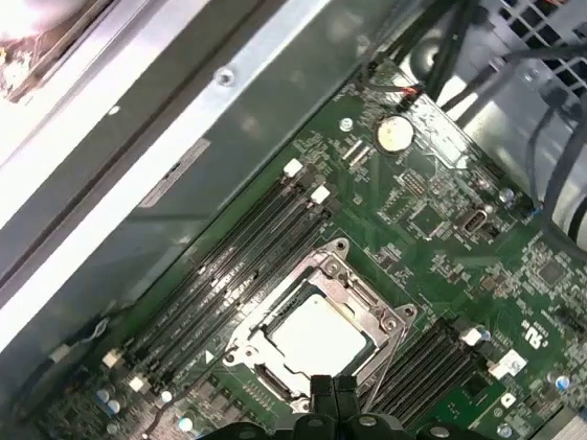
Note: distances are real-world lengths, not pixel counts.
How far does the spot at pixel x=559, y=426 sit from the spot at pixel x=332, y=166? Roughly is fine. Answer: Around 20cm
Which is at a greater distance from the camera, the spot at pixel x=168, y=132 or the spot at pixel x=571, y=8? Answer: The spot at pixel x=571, y=8
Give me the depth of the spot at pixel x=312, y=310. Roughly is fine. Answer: Around 23cm
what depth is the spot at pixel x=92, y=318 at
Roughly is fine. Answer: Around 22cm
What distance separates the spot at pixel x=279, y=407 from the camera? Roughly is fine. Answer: Around 24cm
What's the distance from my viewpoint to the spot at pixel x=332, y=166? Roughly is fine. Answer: Around 24cm
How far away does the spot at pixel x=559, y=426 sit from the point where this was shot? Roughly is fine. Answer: Around 23cm
